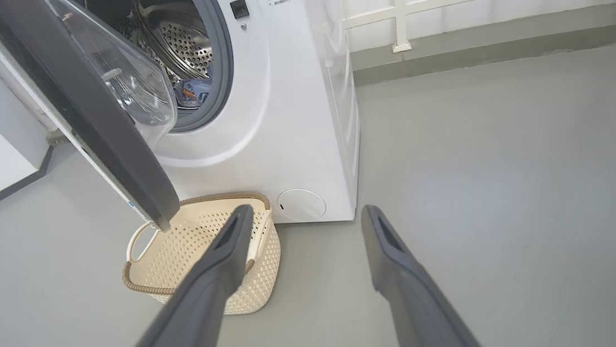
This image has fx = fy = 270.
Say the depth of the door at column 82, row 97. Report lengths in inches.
About 7 in from the camera.

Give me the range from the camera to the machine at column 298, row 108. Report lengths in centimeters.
It's 42 cm away.

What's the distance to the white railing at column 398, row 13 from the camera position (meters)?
It's roughly 0.94 m from the lens.

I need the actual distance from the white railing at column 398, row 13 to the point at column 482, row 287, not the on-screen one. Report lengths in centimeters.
Looks like 89 cm.

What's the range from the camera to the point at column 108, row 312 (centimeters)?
The point at column 108, row 312 sits about 58 cm away.

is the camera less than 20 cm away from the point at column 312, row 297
No

